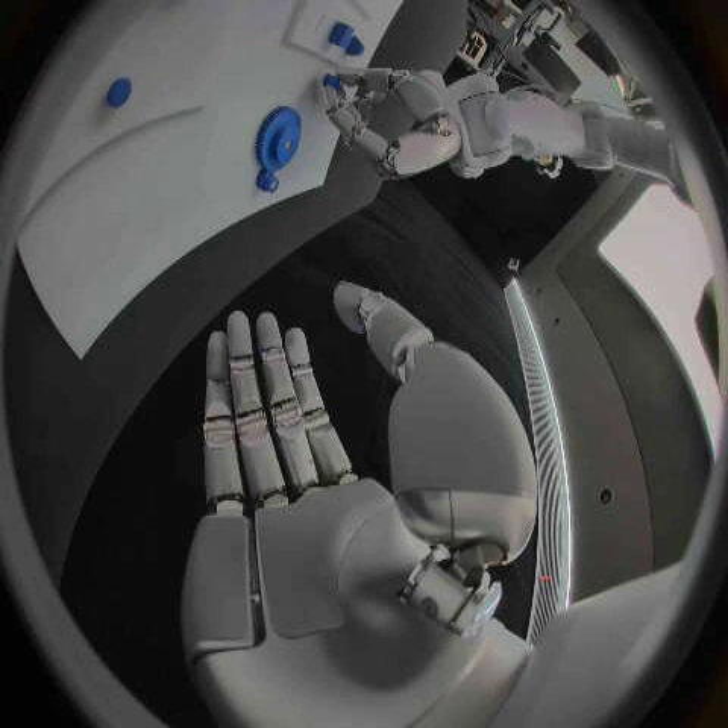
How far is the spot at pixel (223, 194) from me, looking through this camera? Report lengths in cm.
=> 14.7 centimetres.
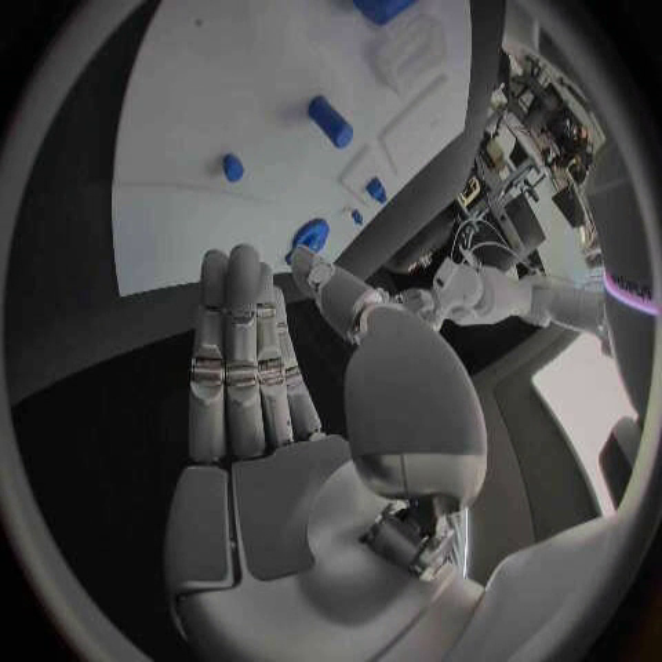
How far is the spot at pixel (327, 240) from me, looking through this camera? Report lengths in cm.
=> 31.9 centimetres.
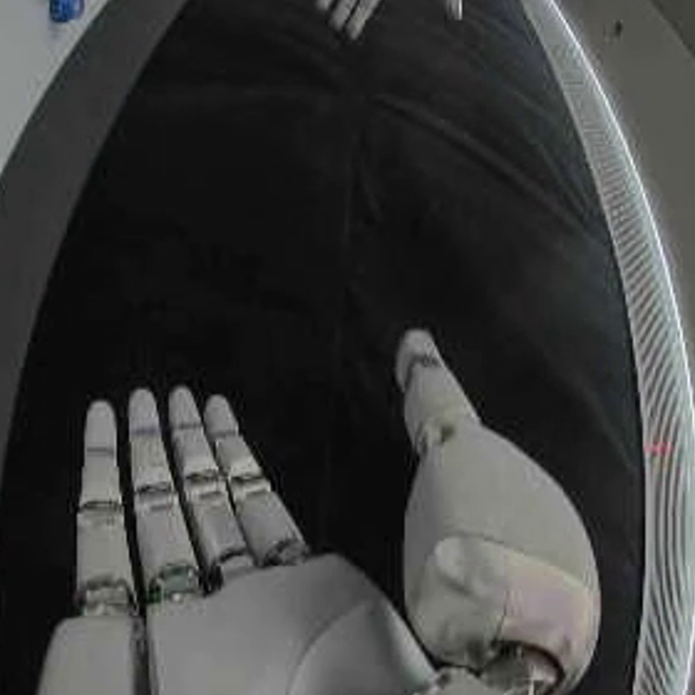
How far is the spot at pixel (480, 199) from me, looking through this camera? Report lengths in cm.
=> 91.9 centimetres.
